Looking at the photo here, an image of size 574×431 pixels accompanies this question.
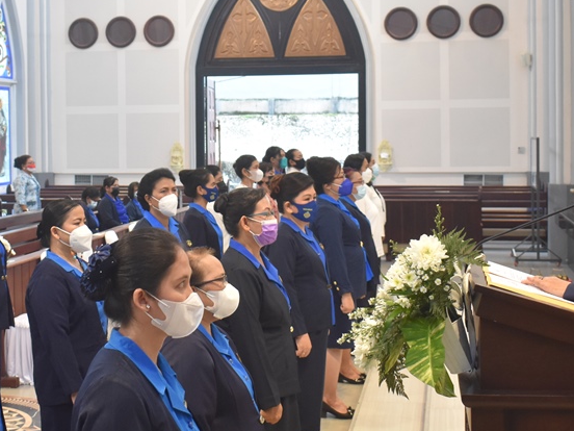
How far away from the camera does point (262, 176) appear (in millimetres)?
11691

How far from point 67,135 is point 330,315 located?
15.3 meters

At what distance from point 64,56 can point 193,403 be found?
1818 centimetres

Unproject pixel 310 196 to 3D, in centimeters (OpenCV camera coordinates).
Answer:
(13, -11, 597)

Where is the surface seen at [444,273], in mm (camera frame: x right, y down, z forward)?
(499, 183, 3440)

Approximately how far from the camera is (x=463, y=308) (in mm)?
3819

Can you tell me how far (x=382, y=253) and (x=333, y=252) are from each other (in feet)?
16.7

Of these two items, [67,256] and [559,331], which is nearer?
[559,331]

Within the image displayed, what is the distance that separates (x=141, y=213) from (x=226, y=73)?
947 cm

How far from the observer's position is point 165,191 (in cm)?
768

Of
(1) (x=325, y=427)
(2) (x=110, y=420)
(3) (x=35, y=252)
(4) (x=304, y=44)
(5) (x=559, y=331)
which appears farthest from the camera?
(4) (x=304, y=44)

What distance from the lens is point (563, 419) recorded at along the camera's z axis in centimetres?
306

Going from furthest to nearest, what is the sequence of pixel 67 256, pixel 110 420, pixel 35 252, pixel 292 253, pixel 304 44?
pixel 304 44 > pixel 35 252 > pixel 292 253 > pixel 67 256 > pixel 110 420

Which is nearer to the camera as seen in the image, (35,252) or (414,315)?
(414,315)

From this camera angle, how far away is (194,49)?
2030 centimetres

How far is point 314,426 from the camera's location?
5.87 meters

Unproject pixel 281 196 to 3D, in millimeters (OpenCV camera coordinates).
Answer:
(-34, -109, 5906)

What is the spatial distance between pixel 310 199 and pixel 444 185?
14.1 m

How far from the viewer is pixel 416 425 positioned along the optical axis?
6.95 meters

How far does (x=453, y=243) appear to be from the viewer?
357 cm

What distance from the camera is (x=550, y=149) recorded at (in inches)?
641

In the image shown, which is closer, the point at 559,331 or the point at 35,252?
the point at 559,331

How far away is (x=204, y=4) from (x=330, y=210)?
13.4 metres
